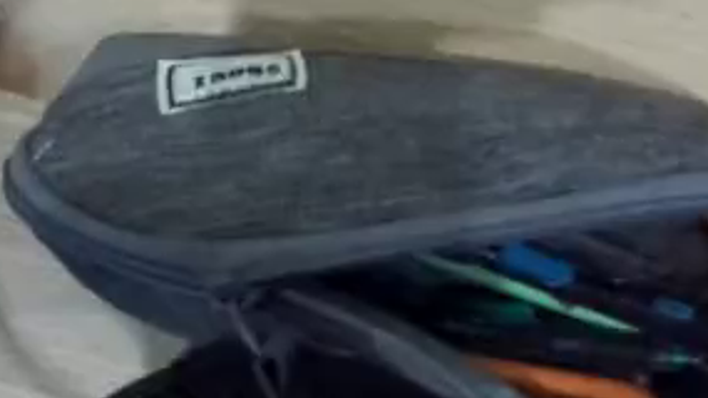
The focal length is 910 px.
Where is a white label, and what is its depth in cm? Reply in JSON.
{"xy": [202, 80], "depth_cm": 22.6}
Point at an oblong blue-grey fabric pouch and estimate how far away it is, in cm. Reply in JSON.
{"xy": [229, 167], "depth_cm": 21.6}
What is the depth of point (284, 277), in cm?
21.0
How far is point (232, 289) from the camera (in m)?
0.21
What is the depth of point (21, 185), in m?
0.21
